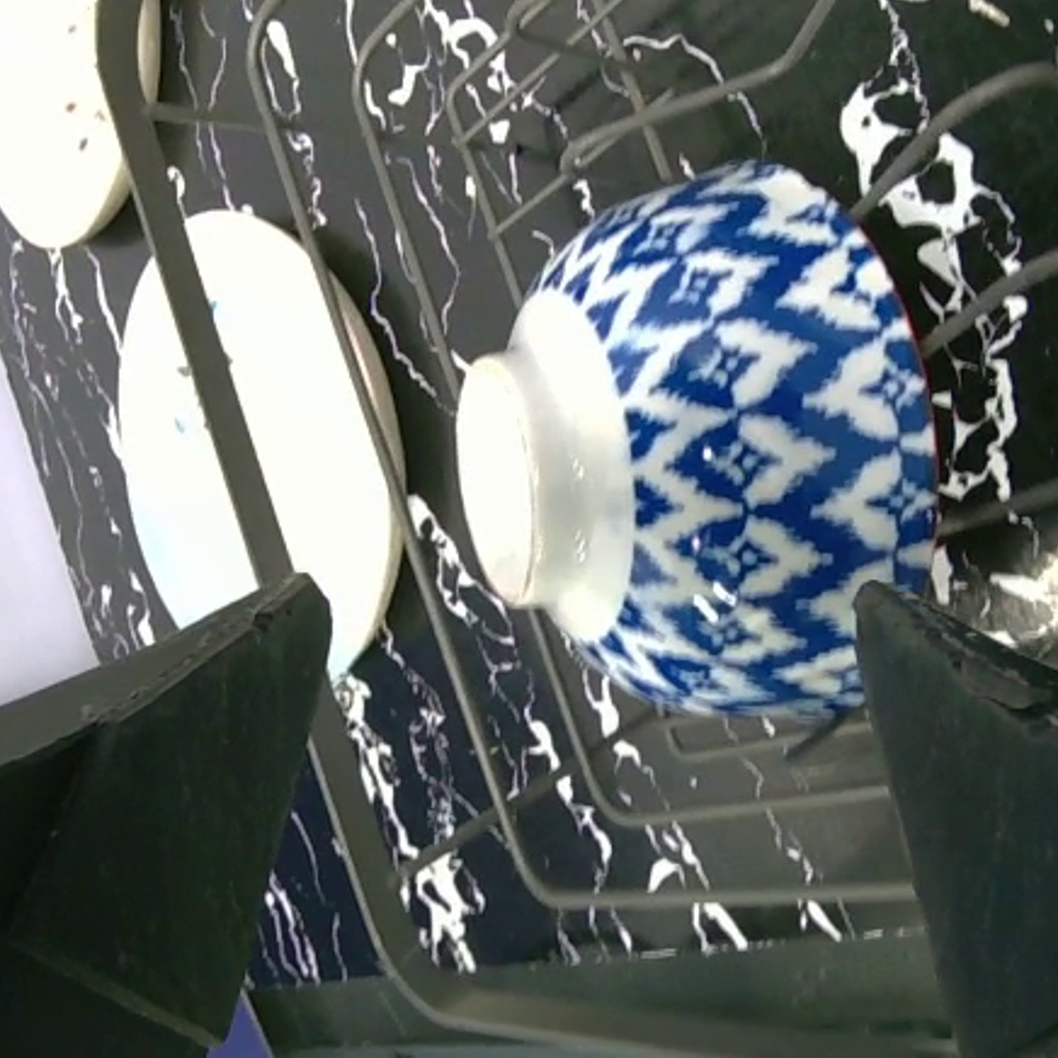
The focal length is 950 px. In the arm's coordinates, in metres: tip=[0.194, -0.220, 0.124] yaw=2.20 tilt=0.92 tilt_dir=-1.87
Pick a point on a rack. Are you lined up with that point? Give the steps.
Rack: at (583, 40)
Where the gripper would land, going straight down: (643, 588)
Gap right in the image: about -0.099 m
Gap up in the image: about 0.126 m
Image right, in the arm's axes = (cos(yaw), sin(yaw)) = (cos(2.20), sin(2.20)) = (-0.589, 0.808)
Image up, in the arm's axes = (-sin(yaw), cos(yaw)) = (-0.808, -0.589)
Move = gap right * image right + gap up * image up = -0.099 * (-0.589, 0.808) + 0.126 * (-0.808, -0.589) = (-0.043, -0.154) m
New position = tip + move = (0.194, -0.220) + (-0.043, -0.154) = (0.151, -0.374) m
Length of the move = sqrt((-0.043)^2 + (-0.154)^2) = 0.160 m
Lined up (within 0.02 m)? 0.160 >= 0.02, so no
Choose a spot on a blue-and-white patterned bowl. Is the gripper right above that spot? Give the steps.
Blue-and-white patterned bowl: at (695, 445)
Where the gripper would land, going straight down: (643, 588)
Gap right in the image: about 0.009 m
Gap up in the image: about 0.026 m
Image right, in the arm's axes = (cos(yaw), sin(yaw)) = (cos(2.20), sin(2.20)) = (-0.589, 0.808)
Image up, in the arm's axes = (-sin(yaw), cos(yaw)) = (-0.808, -0.589)
Move = gap right * image right + gap up * image up = 0.009 * (-0.589, 0.808) + 0.026 * (-0.808, -0.589) = (-0.026, -0.008) m
New position = tip + move = (0.194, -0.220) + (-0.026, -0.008) = (0.168, -0.228) m
Length of the move = sqrt((-0.026)^2 + (-0.008)^2) = 0.027 m
Lined up (within 0.02 m)? 0.027 >= 0.02, so no
